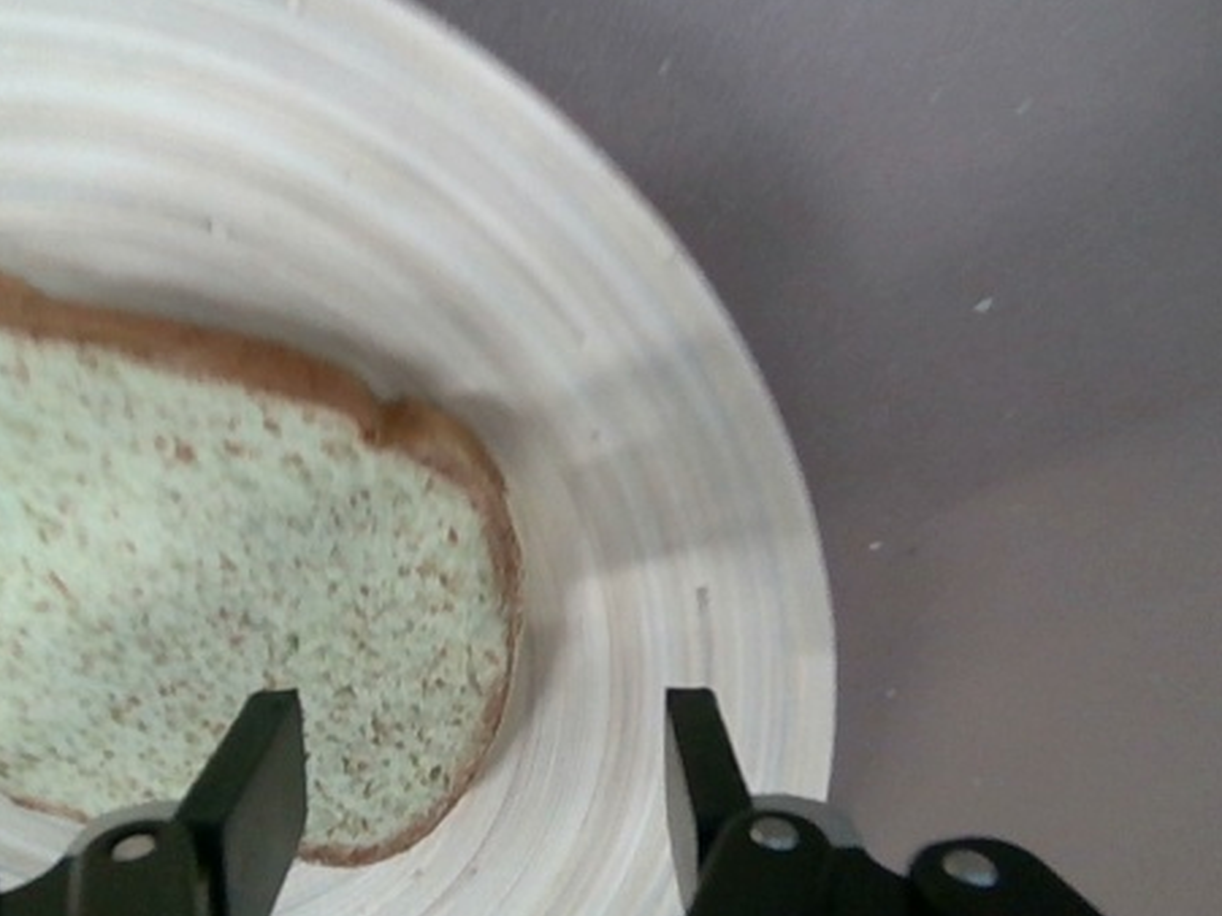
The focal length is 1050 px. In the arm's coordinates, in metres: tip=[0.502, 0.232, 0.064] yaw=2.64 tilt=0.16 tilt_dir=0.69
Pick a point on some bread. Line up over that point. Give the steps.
Bread: at (115, 546)
Where the gripper would land: (501, 631)
Gap right in the picture ~ -0.071 m
Gap up in the picture ~ 0.017 m
Picture right, in the arm's axes = (cos(yaw), sin(yaw)) = (cos(2.64), sin(2.64)) = (-0.877, 0.481)
Picture up, in the arm's axes = (-sin(yaw), cos(yaw)) = (-0.481, -0.877)
Move = gap right * picture right + gap up * picture up = -0.071 * (-0.877, 0.481) + 0.017 * (-0.481, -0.877) = (0.054, -0.049) m
Target = tip + move = (0.502, 0.232) + (0.054, -0.049) = (0.556, 0.183) m
Length of the move = sqrt(0.054**2 + (-0.049)**2) = 0.073 m
Already lined up (within 0.02 m)? 0.073 >= 0.02, so no
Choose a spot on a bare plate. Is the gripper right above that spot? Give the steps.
Bare plate: at (627, 383)
Where the gripper would land: (501, 631)
Gap right in the picture ~ 0.023 m
Gap up in the picture ~ 0.049 m
Picture right, in the arm's axes = (cos(yaw), sin(yaw)) = (cos(2.64), sin(2.64)) = (-0.877, 0.481)
Picture up, in the arm's axes = (-sin(yaw), cos(yaw)) = (-0.481, -0.877)
Move = gap right * picture right + gap up * picture up = 0.023 * (-0.877, 0.481) + 0.049 * (-0.481, -0.877) = (-0.044, -0.032) m
Target = tip + move = (0.502, 0.232) + (-0.044, -0.032) = (0.458, 0.200) m
Length of the move = sqrt((-0.044)**2 + (-0.032)**2) = 0.054 m
Lined up (within 0.02 m)? 0.054 >= 0.02, so no
